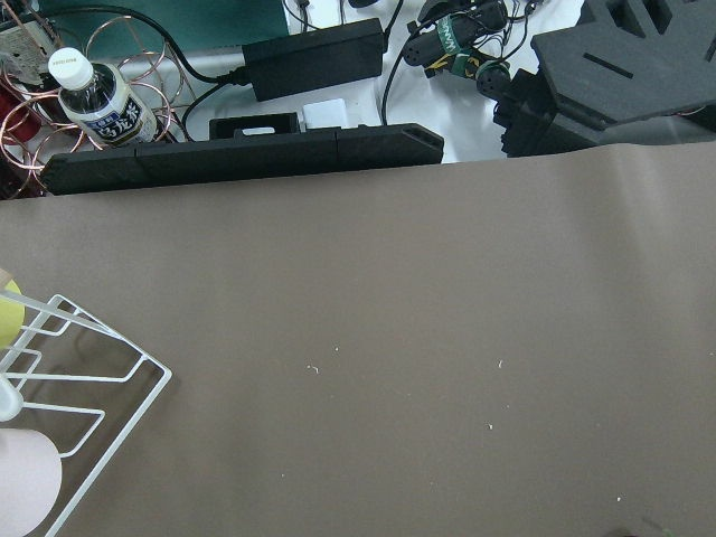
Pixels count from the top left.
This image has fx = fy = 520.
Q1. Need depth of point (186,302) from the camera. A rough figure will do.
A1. 48 cm

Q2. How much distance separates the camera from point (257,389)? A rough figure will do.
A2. 46 cm

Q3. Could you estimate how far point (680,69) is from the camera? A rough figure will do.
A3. 53 cm

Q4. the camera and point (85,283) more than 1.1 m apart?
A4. no

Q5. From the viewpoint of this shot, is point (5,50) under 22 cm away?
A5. no

